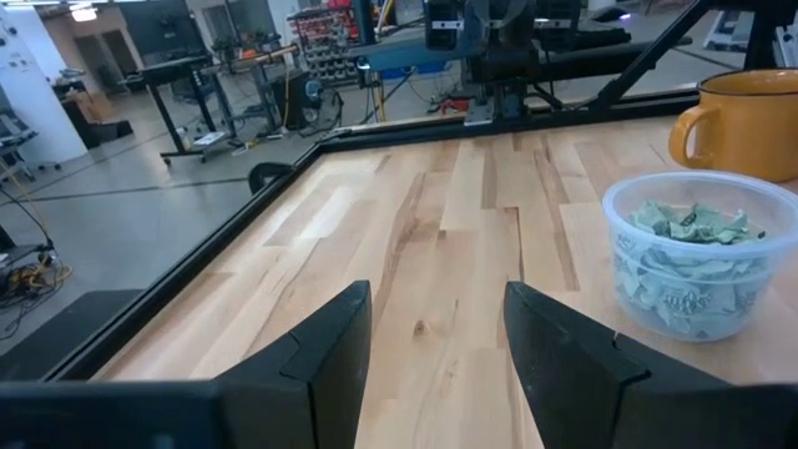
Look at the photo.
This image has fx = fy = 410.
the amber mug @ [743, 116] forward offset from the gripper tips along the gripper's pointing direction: 270 mm
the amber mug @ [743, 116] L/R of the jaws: right
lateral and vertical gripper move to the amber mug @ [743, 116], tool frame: right by 290 mm / up by 28 mm
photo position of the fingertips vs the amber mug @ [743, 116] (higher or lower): lower
